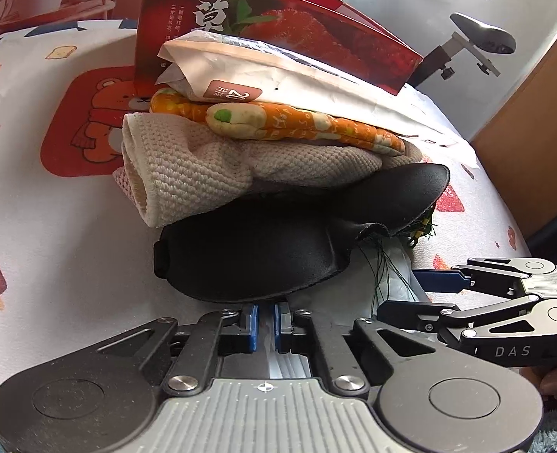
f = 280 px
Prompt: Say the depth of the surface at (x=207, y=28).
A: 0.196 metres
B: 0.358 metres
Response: A

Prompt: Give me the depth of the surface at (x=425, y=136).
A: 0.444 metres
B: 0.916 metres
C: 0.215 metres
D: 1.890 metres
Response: C

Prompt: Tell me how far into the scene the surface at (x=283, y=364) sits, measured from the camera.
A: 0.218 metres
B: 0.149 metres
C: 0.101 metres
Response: B

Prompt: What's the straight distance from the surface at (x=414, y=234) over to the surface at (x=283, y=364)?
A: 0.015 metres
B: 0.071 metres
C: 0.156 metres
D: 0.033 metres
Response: C

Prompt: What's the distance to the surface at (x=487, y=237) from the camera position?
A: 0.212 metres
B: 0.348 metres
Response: B

